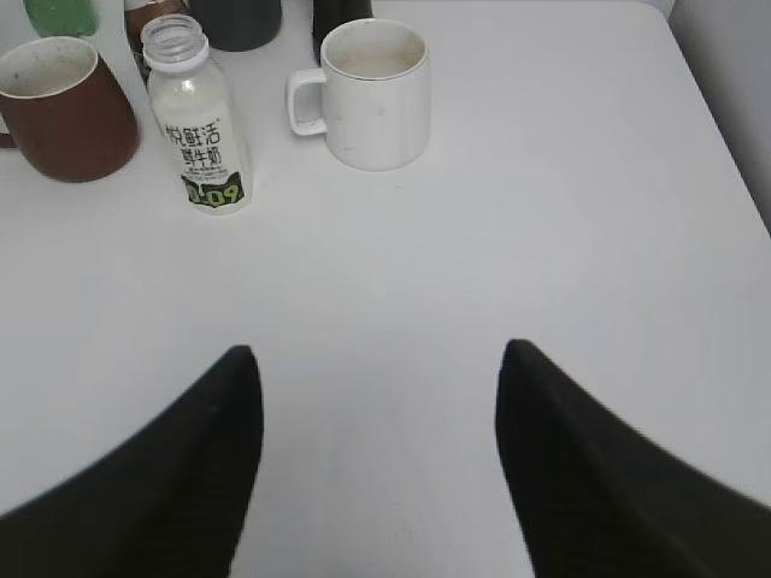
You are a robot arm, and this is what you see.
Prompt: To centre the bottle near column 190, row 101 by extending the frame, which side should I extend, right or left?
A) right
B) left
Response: B

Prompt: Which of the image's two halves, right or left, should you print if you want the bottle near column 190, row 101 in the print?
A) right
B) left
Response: B

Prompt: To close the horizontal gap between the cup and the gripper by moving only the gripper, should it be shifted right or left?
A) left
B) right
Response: A

